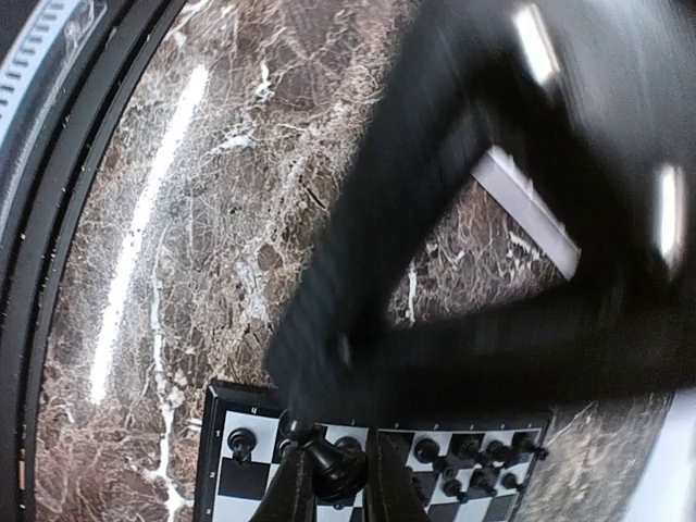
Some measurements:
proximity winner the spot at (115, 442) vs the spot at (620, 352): spot at (620, 352)
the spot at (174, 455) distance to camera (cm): 21.3
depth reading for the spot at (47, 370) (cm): 19.2
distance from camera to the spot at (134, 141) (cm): 20.9
